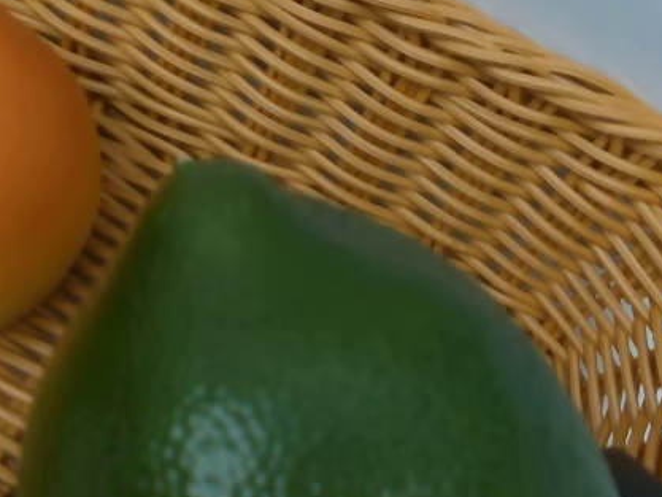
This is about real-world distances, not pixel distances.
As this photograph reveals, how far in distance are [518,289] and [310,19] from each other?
79 mm

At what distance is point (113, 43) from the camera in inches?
8.58

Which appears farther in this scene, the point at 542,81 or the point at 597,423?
the point at 597,423

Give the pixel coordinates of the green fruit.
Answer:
(319, 429)

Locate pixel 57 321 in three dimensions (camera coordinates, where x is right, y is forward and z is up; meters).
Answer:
(-0.062, 0.218, -0.017)

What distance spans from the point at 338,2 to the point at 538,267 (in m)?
0.075

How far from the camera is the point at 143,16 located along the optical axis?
0.210m

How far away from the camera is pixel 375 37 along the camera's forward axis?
0.657ft

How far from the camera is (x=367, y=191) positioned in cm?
21.9

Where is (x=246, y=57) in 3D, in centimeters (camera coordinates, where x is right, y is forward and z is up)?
(-1.8, 21.2, 4.2)

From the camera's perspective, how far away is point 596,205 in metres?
0.211

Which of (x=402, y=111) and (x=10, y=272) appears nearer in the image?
(x=10, y=272)

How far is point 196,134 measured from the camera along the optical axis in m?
0.225

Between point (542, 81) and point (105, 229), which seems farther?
point (105, 229)

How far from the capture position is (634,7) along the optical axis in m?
0.218

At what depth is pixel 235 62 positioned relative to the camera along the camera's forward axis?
0.211m

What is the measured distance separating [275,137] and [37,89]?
58 millimetres

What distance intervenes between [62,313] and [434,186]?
0.089 metres
